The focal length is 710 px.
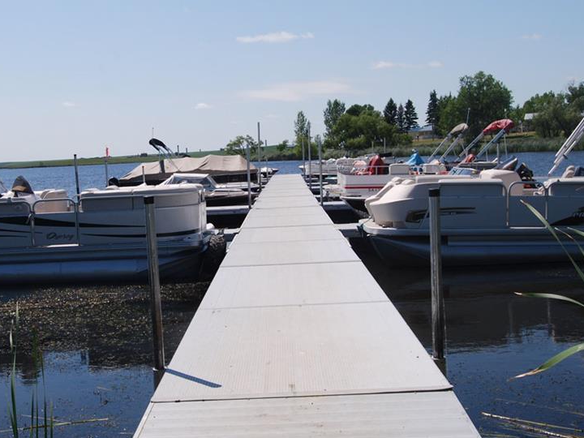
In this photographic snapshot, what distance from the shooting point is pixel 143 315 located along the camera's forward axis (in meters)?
9.69

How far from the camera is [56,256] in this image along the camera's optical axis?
11.8 metres

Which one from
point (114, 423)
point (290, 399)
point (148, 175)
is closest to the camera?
point (290, 399)

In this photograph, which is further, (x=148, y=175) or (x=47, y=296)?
(x=148, y=175)

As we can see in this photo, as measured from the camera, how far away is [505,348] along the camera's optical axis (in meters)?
7.70

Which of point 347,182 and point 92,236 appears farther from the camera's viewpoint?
point 347,182

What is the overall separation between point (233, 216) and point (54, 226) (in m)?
6.43

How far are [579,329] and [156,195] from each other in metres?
6.61

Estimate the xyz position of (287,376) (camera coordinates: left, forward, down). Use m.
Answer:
(0.03, 4.62, 1.03)

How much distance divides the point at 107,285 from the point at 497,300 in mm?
6191

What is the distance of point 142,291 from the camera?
11.3m

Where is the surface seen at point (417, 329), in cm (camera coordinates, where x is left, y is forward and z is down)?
(-153, 862, 135)

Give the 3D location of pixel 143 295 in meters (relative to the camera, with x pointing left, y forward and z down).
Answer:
(2.30, 10.98, 1.19)

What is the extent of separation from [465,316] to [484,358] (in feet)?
6.50

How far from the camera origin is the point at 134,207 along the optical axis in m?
11.8

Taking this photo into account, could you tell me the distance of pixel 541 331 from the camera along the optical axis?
8370 millimetres

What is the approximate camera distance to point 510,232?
469 inches

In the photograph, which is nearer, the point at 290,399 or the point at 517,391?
the point at 290,399

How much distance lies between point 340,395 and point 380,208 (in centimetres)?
811

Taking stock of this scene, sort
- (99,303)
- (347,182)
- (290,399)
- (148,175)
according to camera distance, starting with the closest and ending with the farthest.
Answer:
(290,399)
(99,303)
(347,182)
(148,175)

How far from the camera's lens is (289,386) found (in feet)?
14.5

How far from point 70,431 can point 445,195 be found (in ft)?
25.7

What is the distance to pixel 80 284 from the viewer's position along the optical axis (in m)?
11.7
